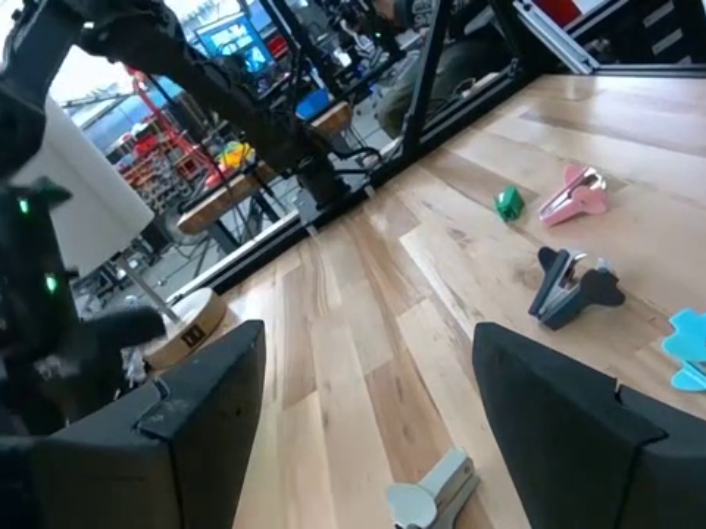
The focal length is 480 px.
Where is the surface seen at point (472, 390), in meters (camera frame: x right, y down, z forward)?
(0.079, 0.084, 0.319)

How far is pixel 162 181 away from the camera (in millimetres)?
4489

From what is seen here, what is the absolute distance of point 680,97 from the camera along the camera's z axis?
0.461 meters

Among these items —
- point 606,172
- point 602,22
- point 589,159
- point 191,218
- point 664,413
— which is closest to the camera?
point 664,413

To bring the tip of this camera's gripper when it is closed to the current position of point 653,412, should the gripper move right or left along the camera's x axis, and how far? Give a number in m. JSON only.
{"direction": "right", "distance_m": 0.037}

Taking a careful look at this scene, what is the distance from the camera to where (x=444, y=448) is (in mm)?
294

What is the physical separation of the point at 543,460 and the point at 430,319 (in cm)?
32.7

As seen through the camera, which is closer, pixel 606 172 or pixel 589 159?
pixel 606 172

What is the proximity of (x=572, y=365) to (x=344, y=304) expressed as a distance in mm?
434

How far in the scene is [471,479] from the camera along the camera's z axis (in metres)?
0.262

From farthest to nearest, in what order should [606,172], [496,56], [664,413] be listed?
[496,56]
[606,172]
[664,413]

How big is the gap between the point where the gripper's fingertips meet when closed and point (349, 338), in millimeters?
349

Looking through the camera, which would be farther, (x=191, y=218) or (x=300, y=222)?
(x=191, y=218)

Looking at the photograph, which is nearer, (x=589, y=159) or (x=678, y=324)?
(x=678, y=324)

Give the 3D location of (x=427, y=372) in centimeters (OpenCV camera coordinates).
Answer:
(5.5, 8.1, 35.7)

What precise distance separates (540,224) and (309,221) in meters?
0.402

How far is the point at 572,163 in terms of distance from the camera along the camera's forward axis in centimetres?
47.5

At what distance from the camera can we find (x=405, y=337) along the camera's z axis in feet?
1.333

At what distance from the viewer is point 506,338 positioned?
0.316 feet

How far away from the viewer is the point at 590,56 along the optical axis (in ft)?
2.101

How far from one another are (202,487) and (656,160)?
449 millimetres

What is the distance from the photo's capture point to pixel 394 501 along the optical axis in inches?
9.88

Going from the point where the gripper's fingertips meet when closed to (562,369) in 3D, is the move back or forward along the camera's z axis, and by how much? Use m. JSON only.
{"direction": "back", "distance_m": 0.027}

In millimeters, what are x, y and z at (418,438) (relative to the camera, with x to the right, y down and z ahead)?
(42, 114, 312)

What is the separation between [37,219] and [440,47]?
571 mm

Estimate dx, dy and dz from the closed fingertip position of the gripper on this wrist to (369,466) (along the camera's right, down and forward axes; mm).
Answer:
(6, 115, 206)

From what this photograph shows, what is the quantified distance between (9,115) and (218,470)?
1.265 feet
